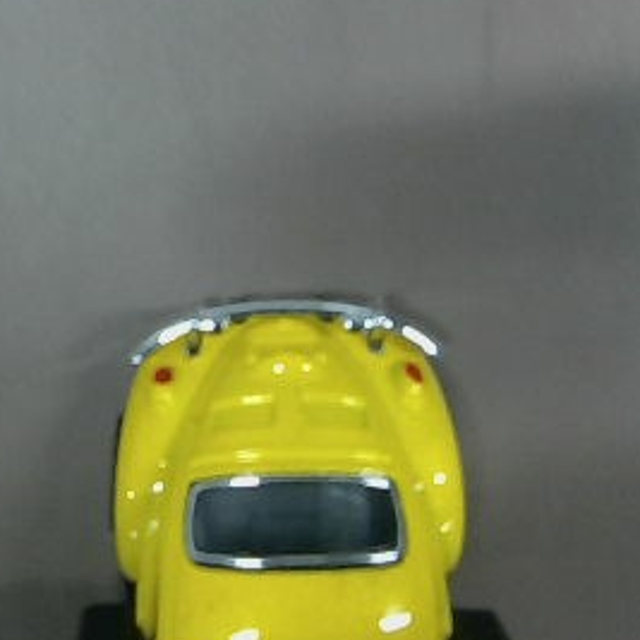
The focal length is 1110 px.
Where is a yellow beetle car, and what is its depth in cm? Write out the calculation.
Location: (286, 466)
Edges: (123, 574), (449, 574)
Apparent size = 449 - 123 = 326 px
Physical size: about 4.2 cm
Depth = focal length * physical size / apparent size = 1110 * 4.2 / 326 = 14.3 cm
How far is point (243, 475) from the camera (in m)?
0.137
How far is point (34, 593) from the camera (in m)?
0.165
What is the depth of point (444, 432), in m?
0.146
